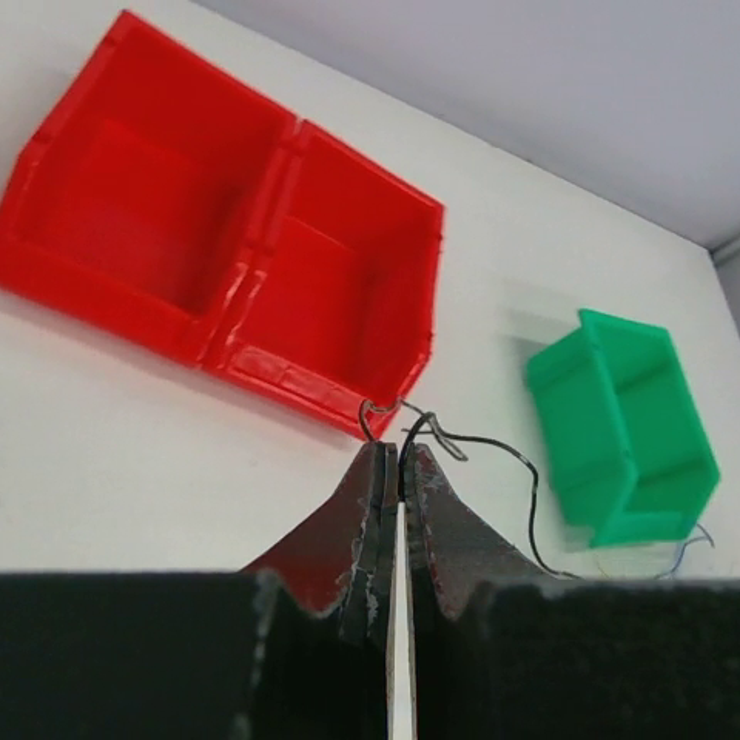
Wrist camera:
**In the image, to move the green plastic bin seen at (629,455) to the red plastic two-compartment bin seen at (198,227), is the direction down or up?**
Up

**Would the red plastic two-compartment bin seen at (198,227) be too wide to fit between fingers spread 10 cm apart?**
Yes

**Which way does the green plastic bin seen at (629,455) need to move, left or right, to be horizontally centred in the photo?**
Left

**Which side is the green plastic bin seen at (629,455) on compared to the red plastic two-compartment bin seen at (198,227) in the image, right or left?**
Right

